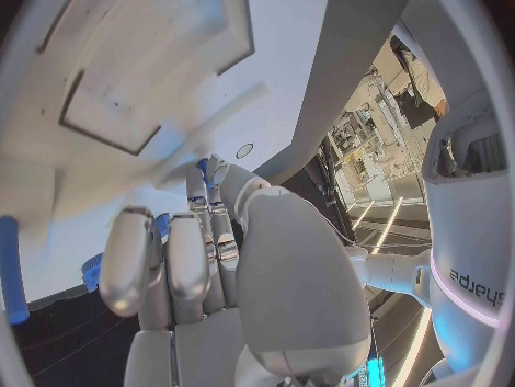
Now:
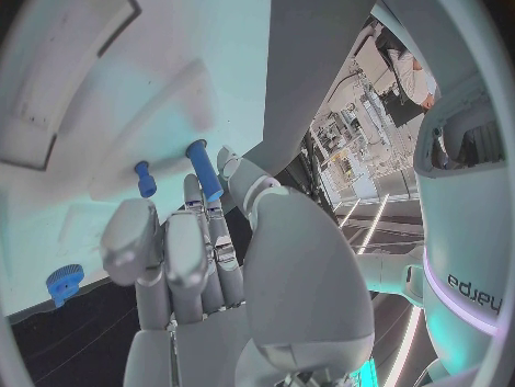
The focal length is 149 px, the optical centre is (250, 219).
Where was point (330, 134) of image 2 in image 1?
[344, 133]
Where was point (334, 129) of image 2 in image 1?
[349, 129]
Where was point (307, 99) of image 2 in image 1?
[332, 106]
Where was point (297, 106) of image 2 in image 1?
[323, 113]
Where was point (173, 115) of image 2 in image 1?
[233, 119]
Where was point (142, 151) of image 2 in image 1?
[202, 147]
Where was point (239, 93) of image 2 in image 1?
[283, 103]
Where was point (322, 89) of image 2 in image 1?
[345, 97]
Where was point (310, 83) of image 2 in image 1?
[336, 93]
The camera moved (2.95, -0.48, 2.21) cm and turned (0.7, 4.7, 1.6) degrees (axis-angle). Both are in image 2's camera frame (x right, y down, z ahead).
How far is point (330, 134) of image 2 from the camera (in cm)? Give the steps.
Same point in image 1: (344, 133)
Lens distortion: too large to triangulate
Depth by eye ≈ 307.6 cm
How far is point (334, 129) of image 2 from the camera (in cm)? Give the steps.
Same point in image 1: (349, 129)
Lens distortion: too large to triangulate
Depth by eye ≈ 304.1 cm
